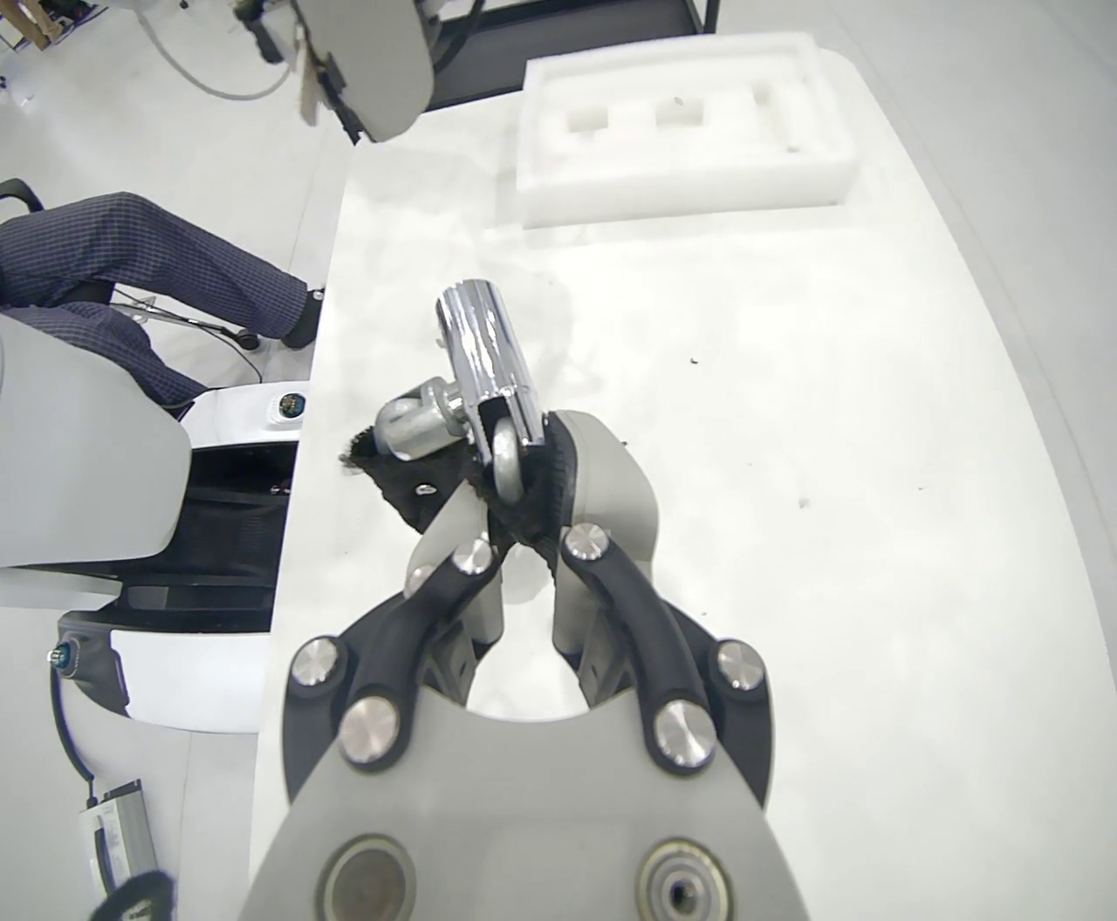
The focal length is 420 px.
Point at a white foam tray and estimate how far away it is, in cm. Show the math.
Pixel: (681, 130)
Endpoints: (519, 139), (839, 114)
Span in the image = √((839 − 519)² + (139 − 114)²) = 321 px
Real span ≈ 29.7 cm
Distance from the camera = focal length × real span / span in the image = 420 × 29.7 / 321 = 38.9 cm
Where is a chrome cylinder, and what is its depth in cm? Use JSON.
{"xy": [483, 351], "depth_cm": 9.6}
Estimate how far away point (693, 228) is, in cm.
38.2
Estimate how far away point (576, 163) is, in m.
0.383
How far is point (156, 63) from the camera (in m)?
2.216
